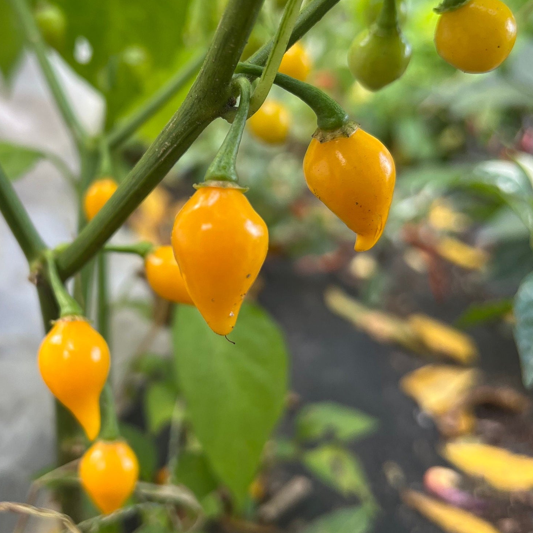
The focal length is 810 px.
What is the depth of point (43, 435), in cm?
33.2
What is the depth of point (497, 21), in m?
0.17
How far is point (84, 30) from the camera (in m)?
0.29
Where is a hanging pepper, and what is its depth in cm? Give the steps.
Position in the image: (220, 236)
Edge pixels: (214, 330), (239, 78)
Apparent size = √((239 - 214)² + (330 - 78)²) = 253 px
True size ≈ 4.4 cm
Distance from the camera = focal length · true size / apparent size = 810 · 4.4 / 253 = 14.1 cm
